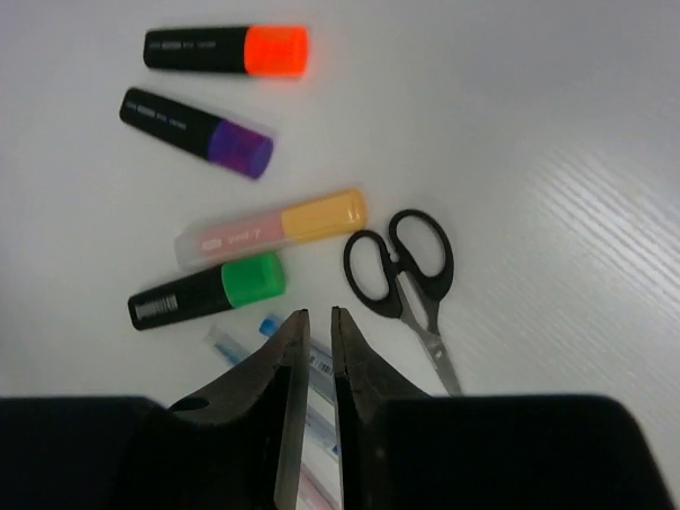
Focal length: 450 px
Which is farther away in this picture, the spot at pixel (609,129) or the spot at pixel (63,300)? the spot at pixel (63,300)
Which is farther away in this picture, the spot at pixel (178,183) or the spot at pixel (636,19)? the spot at pixel (178,183)
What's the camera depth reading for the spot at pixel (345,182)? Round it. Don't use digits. twenty-five centimetres
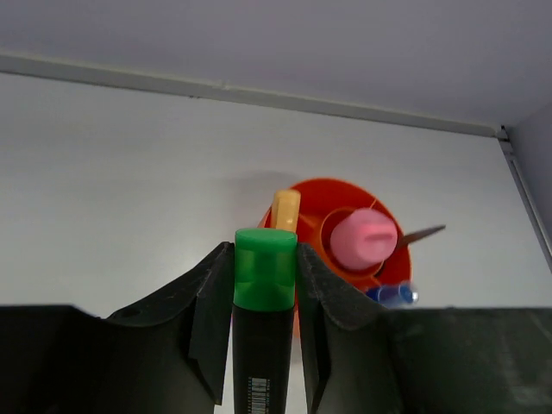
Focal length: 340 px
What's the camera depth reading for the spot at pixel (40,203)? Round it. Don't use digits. thirty-three centimetres
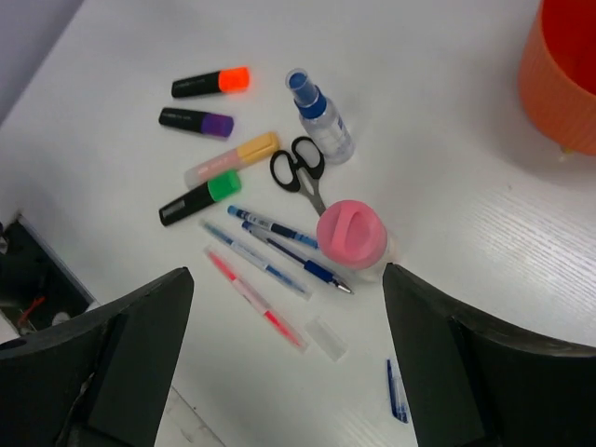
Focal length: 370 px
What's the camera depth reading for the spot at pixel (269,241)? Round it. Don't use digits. thirty-eight centimetres
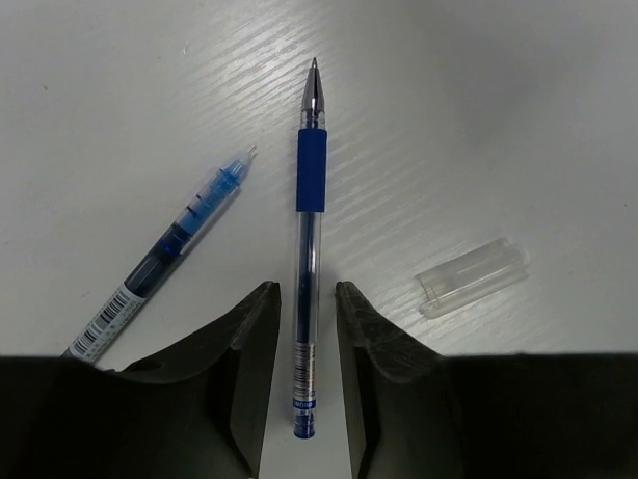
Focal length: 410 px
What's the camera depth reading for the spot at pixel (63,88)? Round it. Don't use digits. fourteen centimetres
